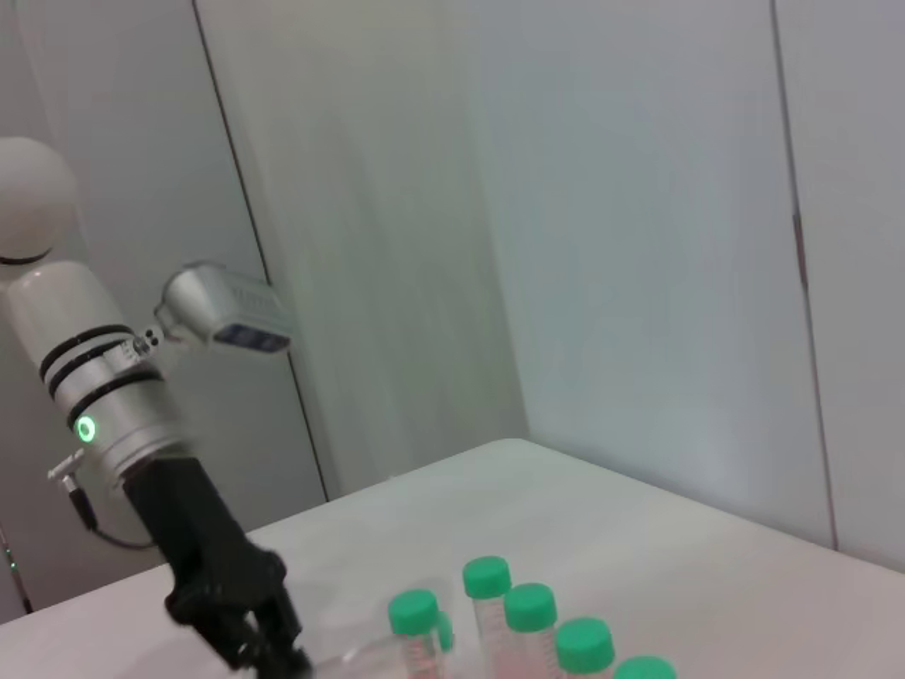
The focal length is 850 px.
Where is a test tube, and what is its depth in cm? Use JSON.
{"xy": [586, 651], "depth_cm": 34.7}
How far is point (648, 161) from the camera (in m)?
0.635
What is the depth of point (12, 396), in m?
1.791
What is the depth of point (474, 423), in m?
1.382
